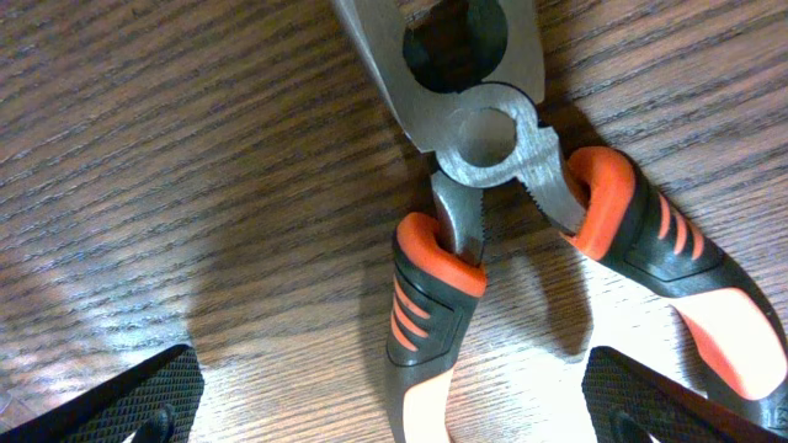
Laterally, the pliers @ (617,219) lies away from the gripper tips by 4 cm right.
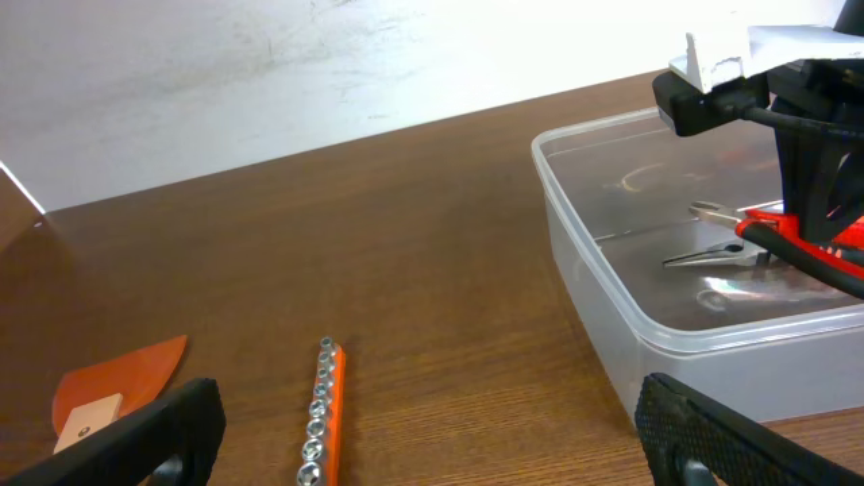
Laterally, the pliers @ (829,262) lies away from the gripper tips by 21 cm right.
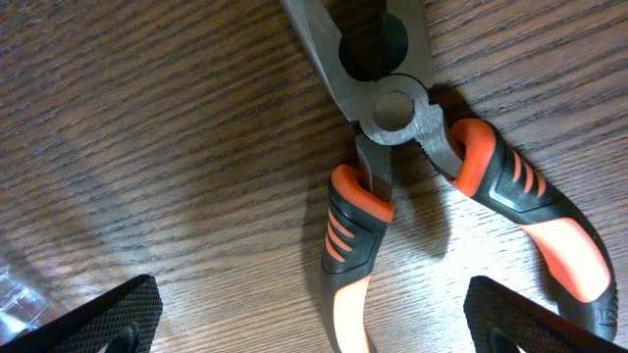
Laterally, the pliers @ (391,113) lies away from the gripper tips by 2 cm right.
